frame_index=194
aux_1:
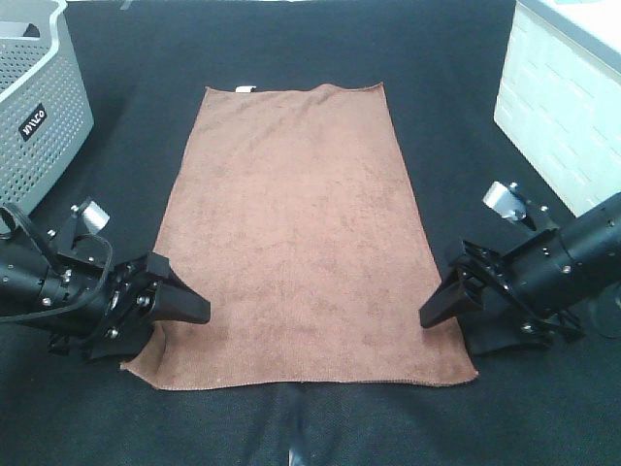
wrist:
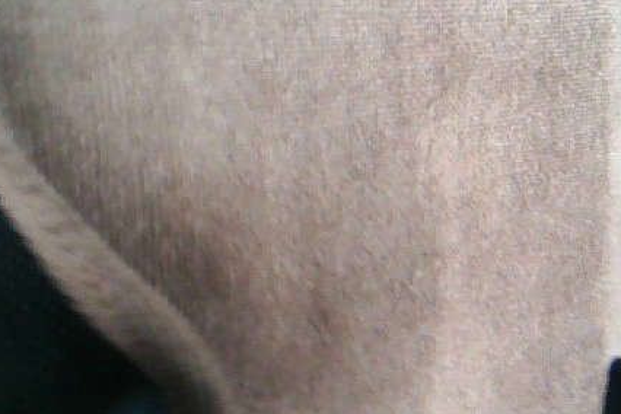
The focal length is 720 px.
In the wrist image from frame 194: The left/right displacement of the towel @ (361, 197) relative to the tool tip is 0.004 m to the left.
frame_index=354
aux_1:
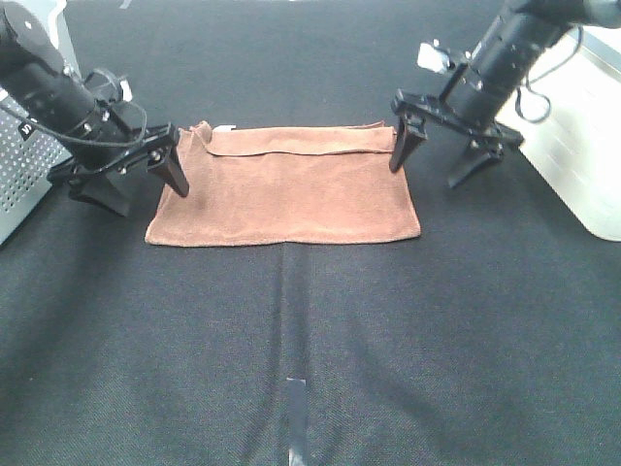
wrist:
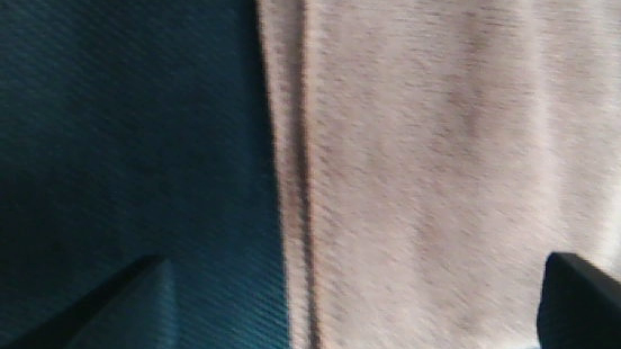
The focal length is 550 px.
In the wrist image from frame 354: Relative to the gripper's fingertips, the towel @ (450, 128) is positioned 0.027 m to the right, 0.022 m up and 0.046 m forward.
